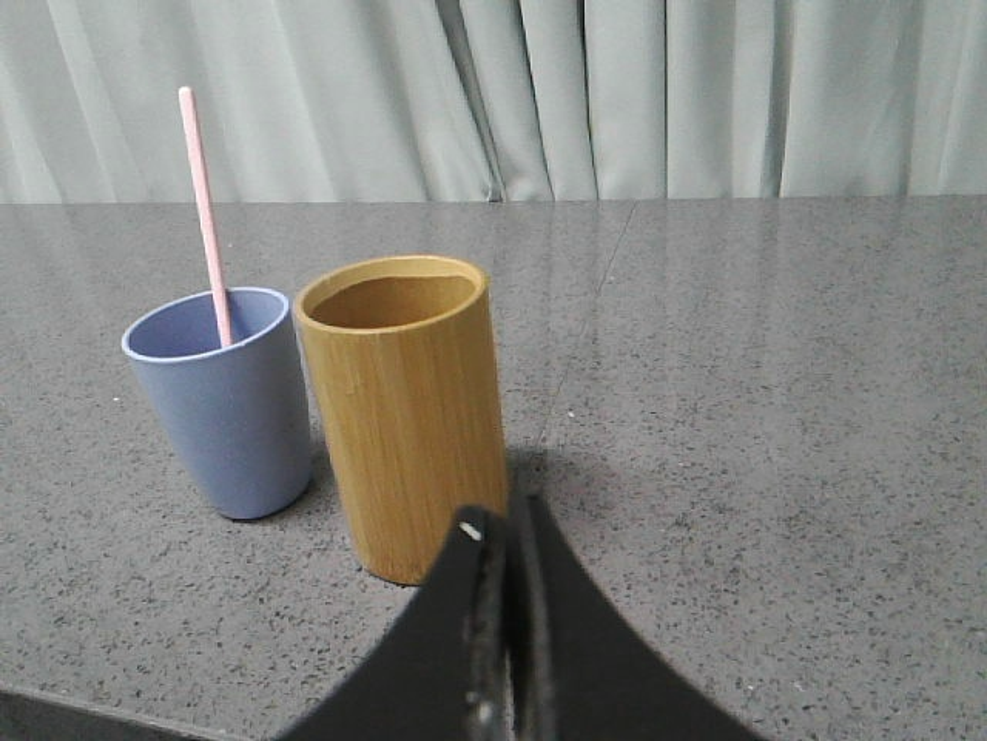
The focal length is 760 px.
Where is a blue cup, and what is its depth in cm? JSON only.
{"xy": [232, 405], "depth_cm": 35.6}
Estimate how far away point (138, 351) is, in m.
0.368
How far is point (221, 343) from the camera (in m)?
0.414
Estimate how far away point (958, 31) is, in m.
0.650
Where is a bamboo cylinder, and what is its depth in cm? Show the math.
Position in the image: (448, 443)
Opposite edges: (327, 437), (498, 397)
Apparent size = sqrt((498 - 327)^2 + (437 - 397)^2) = 176 px
Physical size: about 7.5 cm
Depth = focal length * physical size / apparent size = 760 * 7.5 / 176 = 32.4 cm
